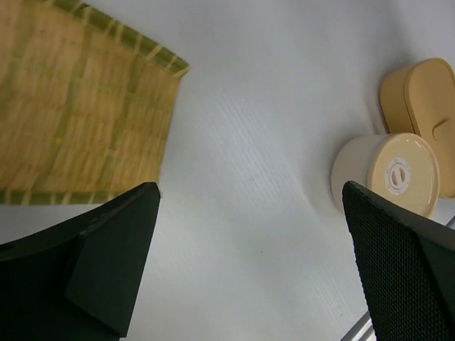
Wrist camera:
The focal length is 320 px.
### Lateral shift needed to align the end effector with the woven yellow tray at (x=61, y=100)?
left by 15.6 centimetres

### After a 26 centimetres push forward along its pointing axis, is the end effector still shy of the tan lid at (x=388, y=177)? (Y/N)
N

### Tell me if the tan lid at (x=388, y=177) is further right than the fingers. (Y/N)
Y

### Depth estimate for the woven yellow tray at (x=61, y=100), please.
26.6 centimetres

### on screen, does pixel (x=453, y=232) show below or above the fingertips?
below

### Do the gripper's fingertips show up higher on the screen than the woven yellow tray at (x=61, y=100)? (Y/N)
N

